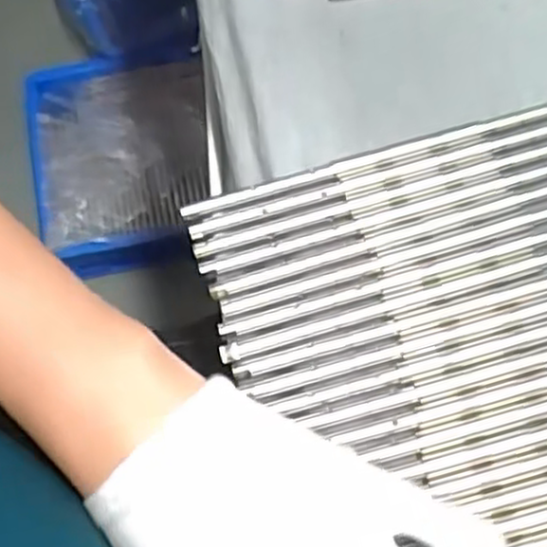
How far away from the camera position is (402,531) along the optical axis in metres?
0.27

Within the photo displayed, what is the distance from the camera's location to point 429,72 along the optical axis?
36.6 cm

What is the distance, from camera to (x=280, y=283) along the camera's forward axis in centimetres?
33.1

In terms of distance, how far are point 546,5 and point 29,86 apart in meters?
0.92

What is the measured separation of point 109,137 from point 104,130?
1.5 cm

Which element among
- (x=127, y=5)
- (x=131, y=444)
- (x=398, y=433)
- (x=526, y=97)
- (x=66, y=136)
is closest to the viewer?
(x=131, y=444)

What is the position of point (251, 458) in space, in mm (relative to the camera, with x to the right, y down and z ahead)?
(-7, 64, 258)

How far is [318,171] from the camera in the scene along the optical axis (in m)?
0.35

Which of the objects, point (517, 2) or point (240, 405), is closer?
point (240, 405)

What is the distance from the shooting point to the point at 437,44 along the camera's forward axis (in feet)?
1.23

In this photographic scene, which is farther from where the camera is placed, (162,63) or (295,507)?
(162,63)

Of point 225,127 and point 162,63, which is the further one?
point 162,63

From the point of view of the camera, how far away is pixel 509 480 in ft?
0.97

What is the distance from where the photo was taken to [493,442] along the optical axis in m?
0.30

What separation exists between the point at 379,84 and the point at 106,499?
0.23 m

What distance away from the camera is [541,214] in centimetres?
33.7

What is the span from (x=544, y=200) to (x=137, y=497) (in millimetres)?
222

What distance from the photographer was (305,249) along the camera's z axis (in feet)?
1.11

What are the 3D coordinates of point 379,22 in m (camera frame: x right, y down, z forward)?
(0.055, -0.129, 0.383)

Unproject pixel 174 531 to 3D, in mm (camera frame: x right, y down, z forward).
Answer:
(-32, 84, 246)

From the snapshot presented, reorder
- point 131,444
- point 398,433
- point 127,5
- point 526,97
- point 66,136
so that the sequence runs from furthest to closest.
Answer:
point 127,5
point 66,136
point 526,97
point 398,433
point 131,444

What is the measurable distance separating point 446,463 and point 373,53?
20.4cm

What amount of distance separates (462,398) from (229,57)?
20.6cm
